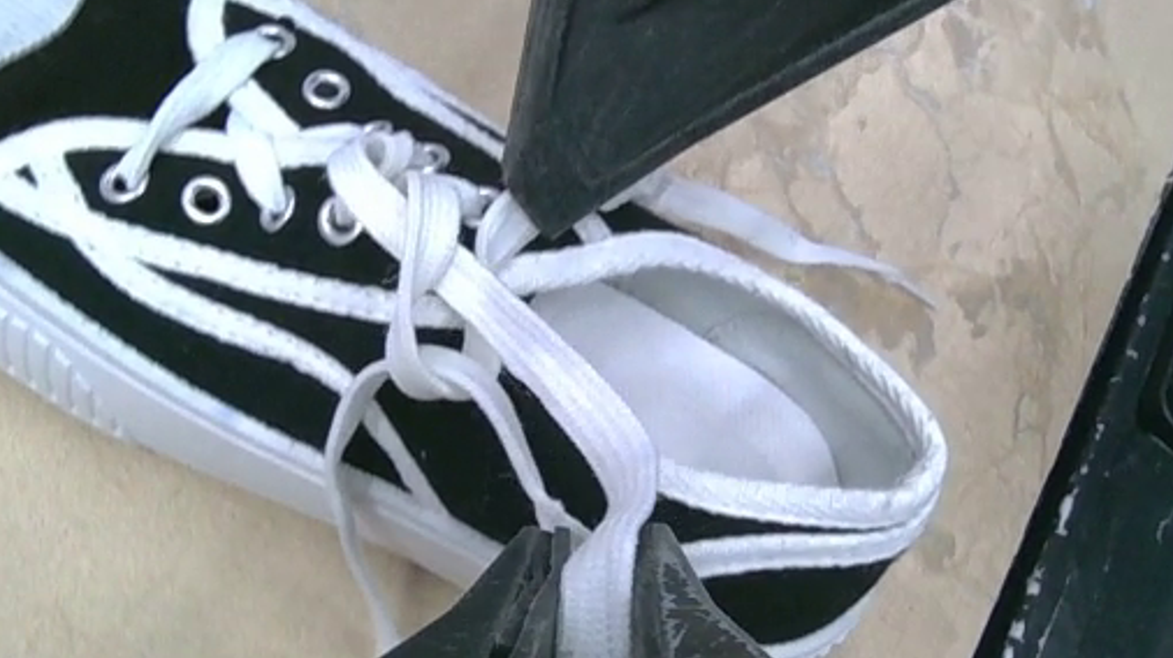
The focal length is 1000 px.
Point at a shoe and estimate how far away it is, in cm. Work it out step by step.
Pixel: (156, 184)
Endpoints: (244, 488), (439, 88)
Span in pixels = √((439 − 244)² + (488 − 88)²) = 445 px
Actual span ≈ 8.7 cm
Depth = focal length × actual span ÷ span in pixels = 1000 × 8.7 ÷ 445 = 19.6 cm
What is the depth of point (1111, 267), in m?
0.343
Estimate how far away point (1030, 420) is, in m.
0.306
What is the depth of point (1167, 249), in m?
0.352
